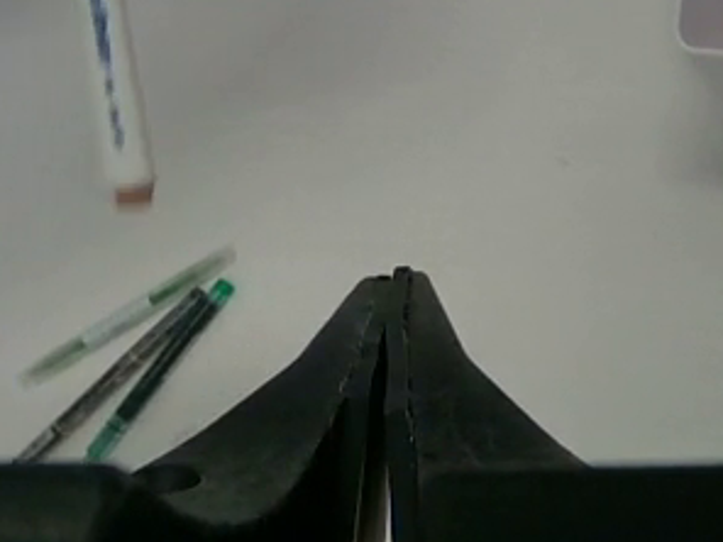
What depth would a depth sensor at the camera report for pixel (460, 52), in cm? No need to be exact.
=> 46 cm.
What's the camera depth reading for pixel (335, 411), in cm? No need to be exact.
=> 9 cm.
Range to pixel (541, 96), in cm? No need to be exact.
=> 43 cm.
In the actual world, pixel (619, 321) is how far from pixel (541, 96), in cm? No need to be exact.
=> 11 cm.
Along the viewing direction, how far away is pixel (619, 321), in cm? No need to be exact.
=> 37 cm.
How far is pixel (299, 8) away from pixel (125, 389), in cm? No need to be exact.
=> 23 cm.
